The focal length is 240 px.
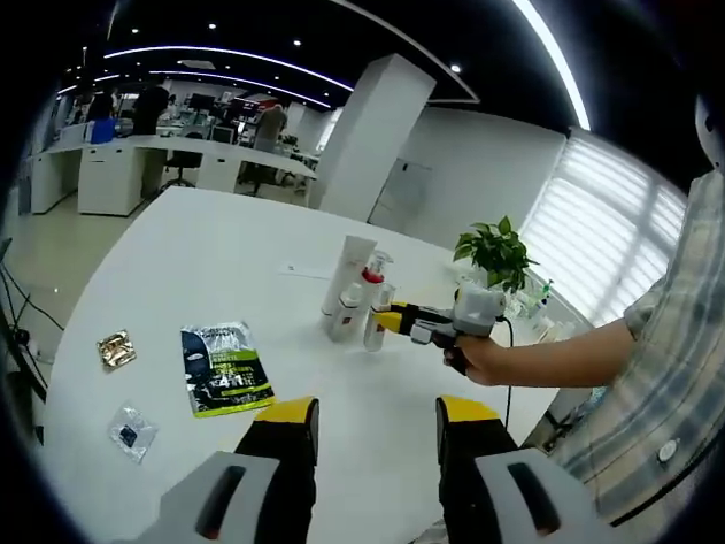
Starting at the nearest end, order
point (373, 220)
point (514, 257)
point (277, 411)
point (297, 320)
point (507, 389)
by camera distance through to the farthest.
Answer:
point (277, 411), point (297, 320), point (507, 389), point (514, 257), point (373, 220)

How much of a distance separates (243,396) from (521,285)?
3.624 feet

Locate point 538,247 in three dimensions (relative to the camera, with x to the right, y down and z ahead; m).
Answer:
(1.705, -0.266, 1.907)

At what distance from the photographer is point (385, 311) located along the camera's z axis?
39.0cm

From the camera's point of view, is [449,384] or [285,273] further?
[285,273]

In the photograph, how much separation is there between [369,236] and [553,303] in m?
1.759

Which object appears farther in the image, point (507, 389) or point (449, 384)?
point (507, 389)

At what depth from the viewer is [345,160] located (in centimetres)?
258.8

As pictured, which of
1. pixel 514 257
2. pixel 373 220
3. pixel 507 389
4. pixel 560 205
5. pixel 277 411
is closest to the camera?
pixel 277 411

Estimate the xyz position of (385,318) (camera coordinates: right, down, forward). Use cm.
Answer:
(3.6, 7.2, 37.7)

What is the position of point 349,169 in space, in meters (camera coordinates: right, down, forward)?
(-0.156, -1.202, 2.673)

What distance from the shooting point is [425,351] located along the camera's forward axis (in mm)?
502

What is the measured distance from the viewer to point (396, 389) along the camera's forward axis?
14.73 inches

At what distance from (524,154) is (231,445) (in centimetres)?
306.8

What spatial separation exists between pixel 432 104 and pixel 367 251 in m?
4.038

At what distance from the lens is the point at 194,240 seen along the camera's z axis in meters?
0.493

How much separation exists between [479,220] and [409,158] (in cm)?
165.1

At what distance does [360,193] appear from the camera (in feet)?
9.546

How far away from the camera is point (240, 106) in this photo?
3685mm

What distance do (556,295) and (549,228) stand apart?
66.0cm

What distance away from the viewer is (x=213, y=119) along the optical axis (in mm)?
3643

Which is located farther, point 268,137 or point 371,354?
point 268,137

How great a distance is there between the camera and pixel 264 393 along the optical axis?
273 mm
